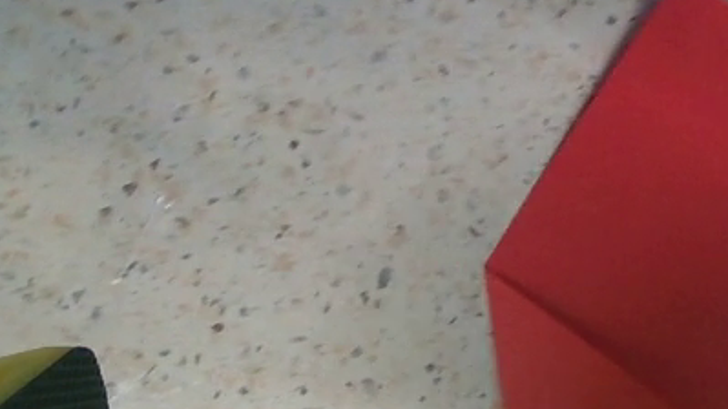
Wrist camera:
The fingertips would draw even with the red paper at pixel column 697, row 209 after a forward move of 11.0 centimetres.
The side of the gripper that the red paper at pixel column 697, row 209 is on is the right.
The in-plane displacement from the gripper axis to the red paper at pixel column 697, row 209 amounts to 8.3 centimetres right and 4.5 centimetres down.
